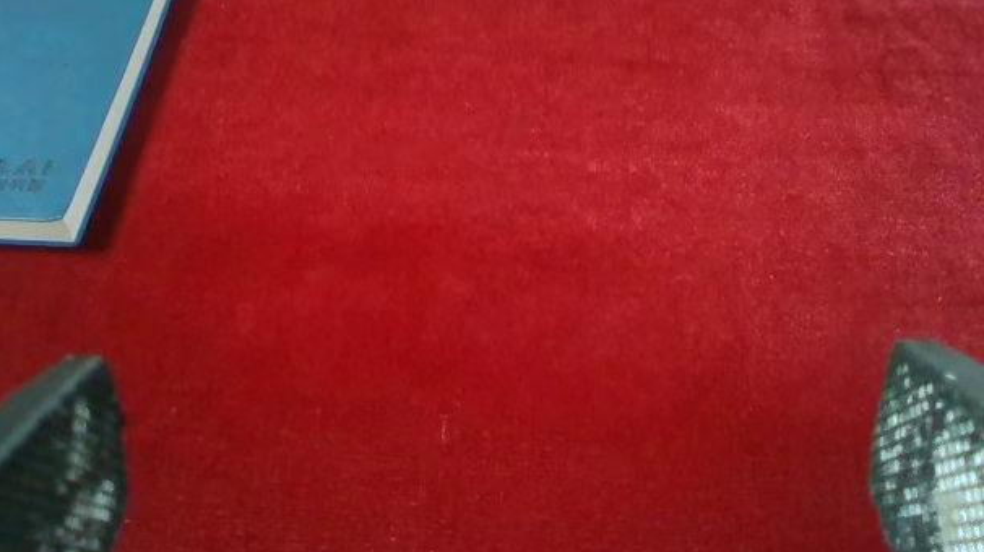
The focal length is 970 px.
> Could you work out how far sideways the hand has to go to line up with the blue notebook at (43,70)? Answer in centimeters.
It's 20.4 centimeters to the left.
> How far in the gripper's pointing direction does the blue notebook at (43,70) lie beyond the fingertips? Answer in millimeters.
Approx. 360 millimeters.
